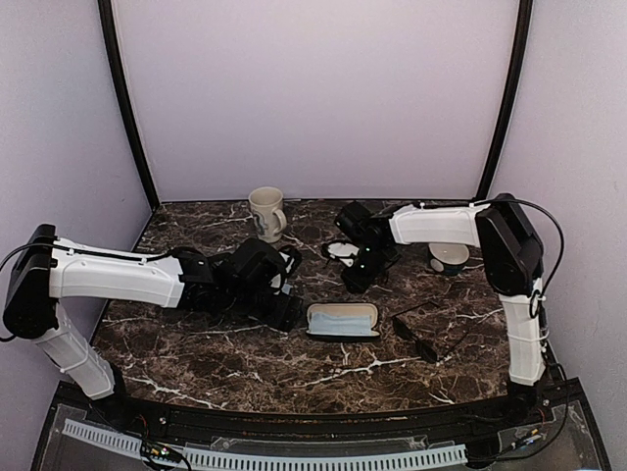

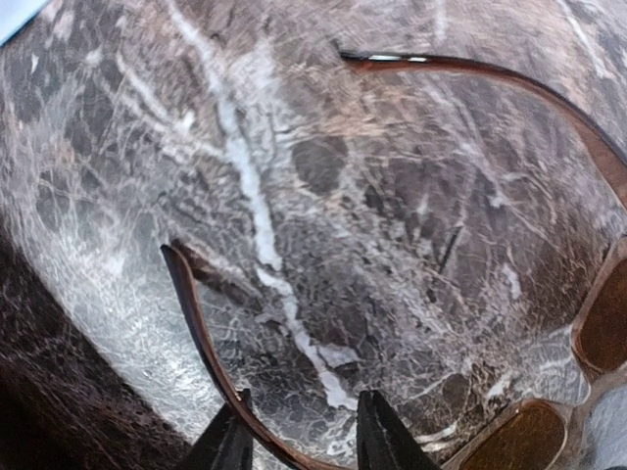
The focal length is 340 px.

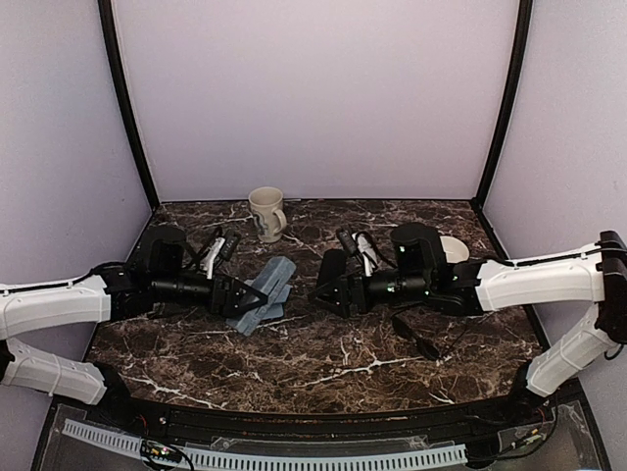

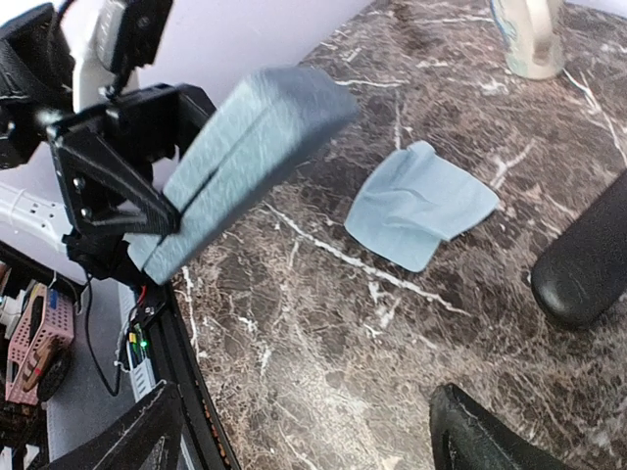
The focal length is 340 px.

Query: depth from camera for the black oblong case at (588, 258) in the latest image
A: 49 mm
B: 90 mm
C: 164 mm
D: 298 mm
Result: C
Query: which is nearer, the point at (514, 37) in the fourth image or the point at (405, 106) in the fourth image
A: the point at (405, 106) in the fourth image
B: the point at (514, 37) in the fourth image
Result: B
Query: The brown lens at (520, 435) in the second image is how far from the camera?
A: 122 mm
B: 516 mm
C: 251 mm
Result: A
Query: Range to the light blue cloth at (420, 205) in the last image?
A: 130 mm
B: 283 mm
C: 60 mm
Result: B
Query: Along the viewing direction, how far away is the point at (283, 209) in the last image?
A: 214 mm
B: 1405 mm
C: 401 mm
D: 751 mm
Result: C
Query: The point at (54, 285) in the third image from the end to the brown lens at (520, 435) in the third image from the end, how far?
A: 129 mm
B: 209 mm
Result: B
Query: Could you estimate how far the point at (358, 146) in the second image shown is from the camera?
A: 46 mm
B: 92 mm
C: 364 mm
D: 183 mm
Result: B
